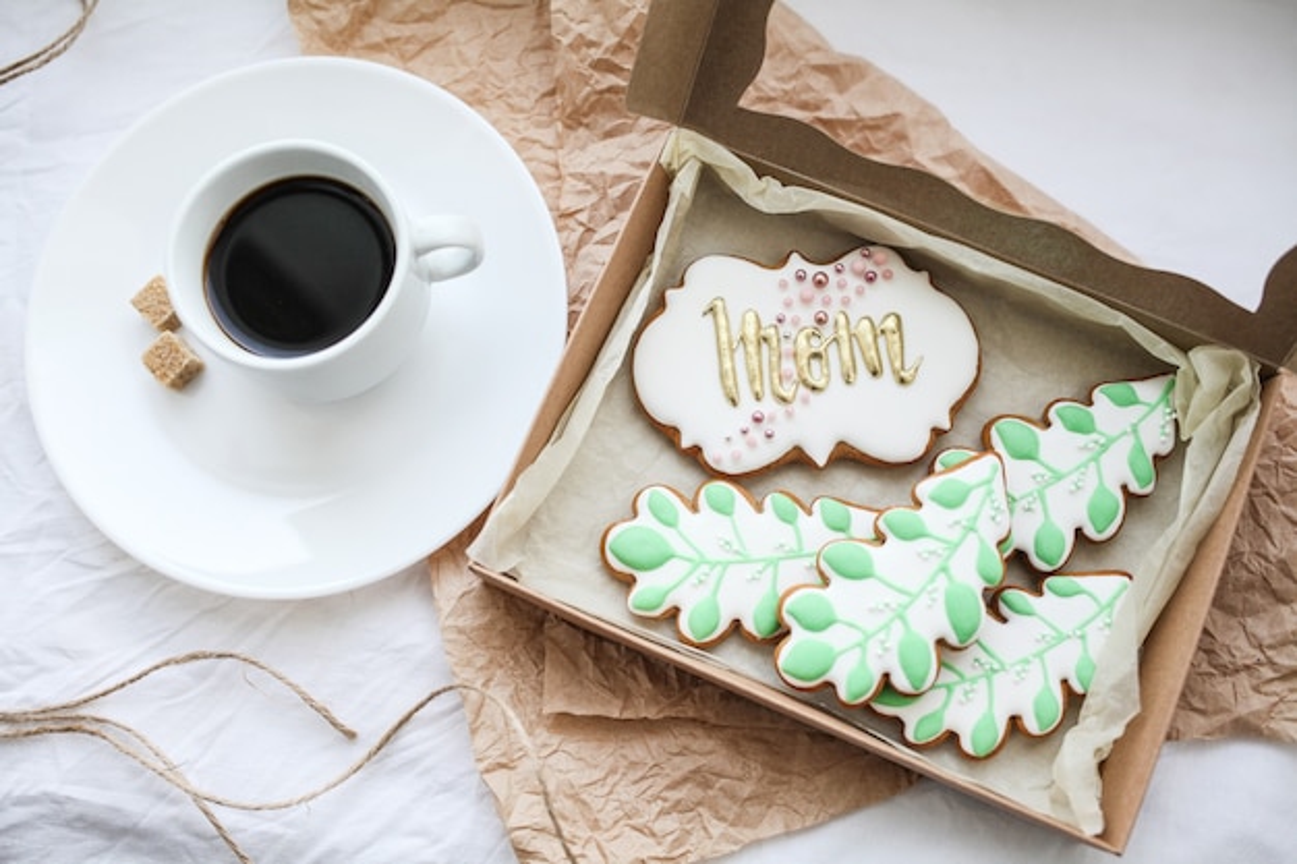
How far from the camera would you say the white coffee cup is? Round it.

Approx. 51 centimetres

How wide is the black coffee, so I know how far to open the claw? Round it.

Approx. 6 centimetres

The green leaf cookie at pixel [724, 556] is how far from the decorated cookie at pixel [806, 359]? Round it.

Approx. 7 centimetres

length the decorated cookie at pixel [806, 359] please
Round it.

Approx. 10 centimetres

